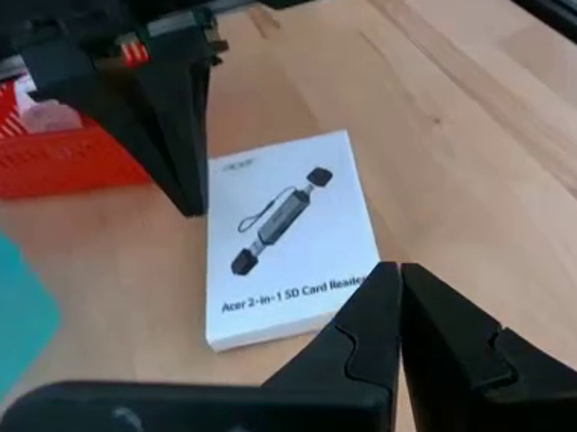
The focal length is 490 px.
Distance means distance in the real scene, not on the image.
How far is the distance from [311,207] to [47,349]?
148 mm

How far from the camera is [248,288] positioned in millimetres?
238

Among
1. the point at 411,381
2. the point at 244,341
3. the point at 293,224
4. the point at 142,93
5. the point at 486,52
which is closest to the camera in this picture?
the point at 411,381

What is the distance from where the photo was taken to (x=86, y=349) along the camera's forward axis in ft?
0.831

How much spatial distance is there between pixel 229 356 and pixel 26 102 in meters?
0.210

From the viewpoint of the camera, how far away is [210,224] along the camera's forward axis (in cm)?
26.6

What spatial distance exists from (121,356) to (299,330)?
8.8 cm

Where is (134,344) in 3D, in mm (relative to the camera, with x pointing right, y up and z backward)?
(-74, -62, -249)

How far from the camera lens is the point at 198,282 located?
26.5 centimetres

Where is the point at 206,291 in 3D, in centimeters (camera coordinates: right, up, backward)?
(-4.1, -3.9, -26.0)

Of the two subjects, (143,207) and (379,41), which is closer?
(143,207)

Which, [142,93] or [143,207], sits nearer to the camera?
[142,93]

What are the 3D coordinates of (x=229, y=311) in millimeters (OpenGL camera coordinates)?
(-27, -44, -232)

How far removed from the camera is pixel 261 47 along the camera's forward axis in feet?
1.294

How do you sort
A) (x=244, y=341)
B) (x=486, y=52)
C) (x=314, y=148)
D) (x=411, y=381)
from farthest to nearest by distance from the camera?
1. (x=486, y=52)
2. (x=314, y=148)
3. (x=244, y=341)
4. (x=411, y=381)

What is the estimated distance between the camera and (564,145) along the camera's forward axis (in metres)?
0.271

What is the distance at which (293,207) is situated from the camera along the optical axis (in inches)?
10.28

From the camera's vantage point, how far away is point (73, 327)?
0.861 feet

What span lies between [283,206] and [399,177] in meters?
0.071

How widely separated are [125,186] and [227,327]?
13.8cm

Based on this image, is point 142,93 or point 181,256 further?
point 181,256

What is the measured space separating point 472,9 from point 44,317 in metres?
0.361

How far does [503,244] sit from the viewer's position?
0.788 ft
